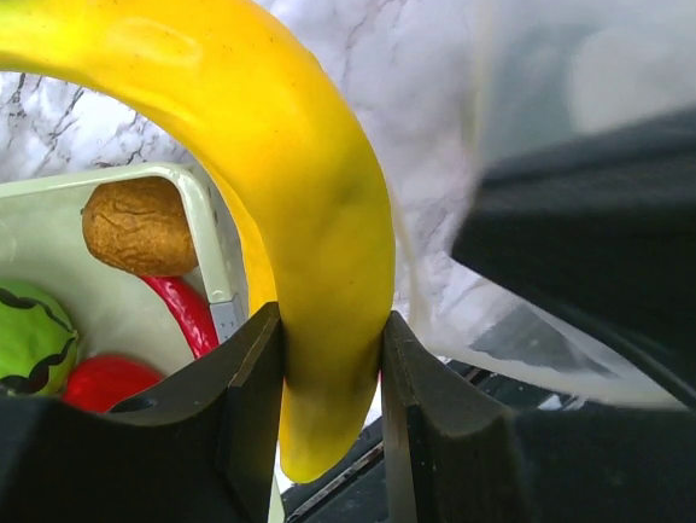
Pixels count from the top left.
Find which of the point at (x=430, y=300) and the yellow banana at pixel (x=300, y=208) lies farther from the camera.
point at (x=430, y=300)
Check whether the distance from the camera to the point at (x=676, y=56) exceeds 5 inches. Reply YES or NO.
YES
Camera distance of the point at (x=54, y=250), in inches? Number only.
11.0
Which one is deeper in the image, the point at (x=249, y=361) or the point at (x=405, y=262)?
point at (x=405, y=262)
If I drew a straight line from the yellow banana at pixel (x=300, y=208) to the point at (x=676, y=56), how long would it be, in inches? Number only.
11.2
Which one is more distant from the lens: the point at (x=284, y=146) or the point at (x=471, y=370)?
point at (x=471, y=370)
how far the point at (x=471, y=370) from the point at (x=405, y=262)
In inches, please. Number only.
3.8
